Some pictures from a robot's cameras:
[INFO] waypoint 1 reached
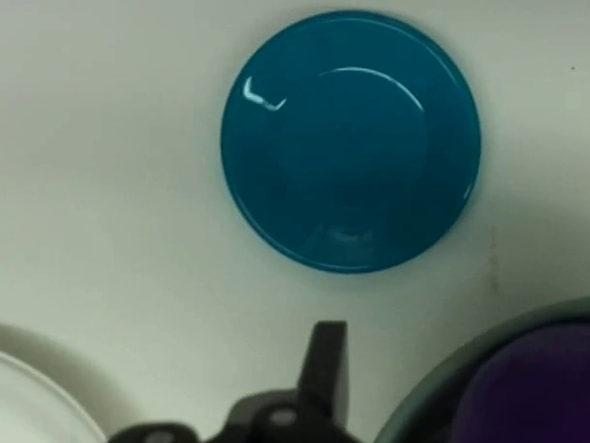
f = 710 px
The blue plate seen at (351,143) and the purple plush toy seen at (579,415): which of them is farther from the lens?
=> the blue plate
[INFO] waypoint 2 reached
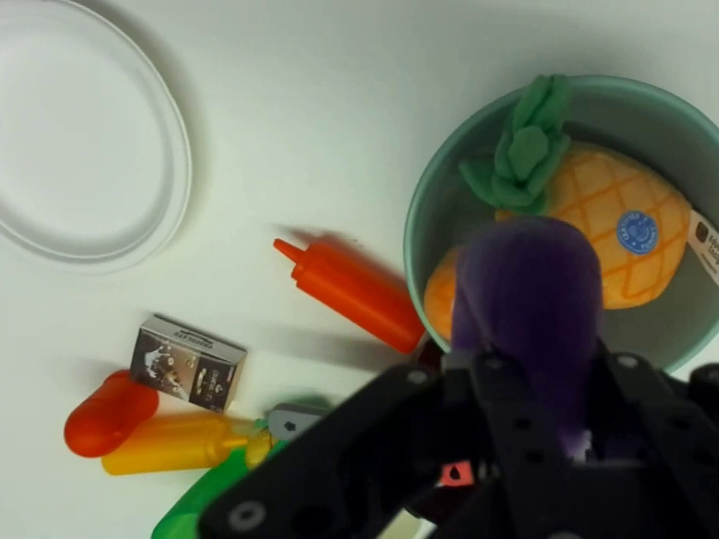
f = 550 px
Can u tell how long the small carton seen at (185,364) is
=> 8 cm
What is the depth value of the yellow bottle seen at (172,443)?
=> 41 cm
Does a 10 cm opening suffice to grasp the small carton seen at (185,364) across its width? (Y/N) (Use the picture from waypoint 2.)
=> Y
